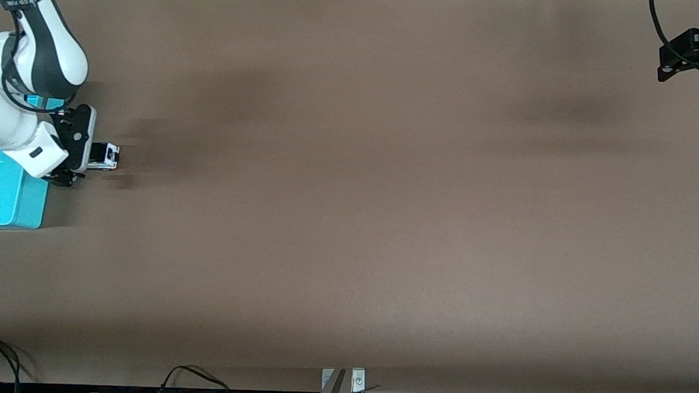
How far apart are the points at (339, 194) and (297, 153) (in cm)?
12.9
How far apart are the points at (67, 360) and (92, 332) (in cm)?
6.4
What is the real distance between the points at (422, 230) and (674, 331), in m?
0.524
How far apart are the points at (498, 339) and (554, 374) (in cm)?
11.9
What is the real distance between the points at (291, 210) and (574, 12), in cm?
81.9
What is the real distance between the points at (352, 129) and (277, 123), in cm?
16.8
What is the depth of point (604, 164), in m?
1.097
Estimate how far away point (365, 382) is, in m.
0.955
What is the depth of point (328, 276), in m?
1.020
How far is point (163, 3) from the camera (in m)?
1.228
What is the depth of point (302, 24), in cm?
120.9
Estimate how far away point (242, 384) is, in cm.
95.8
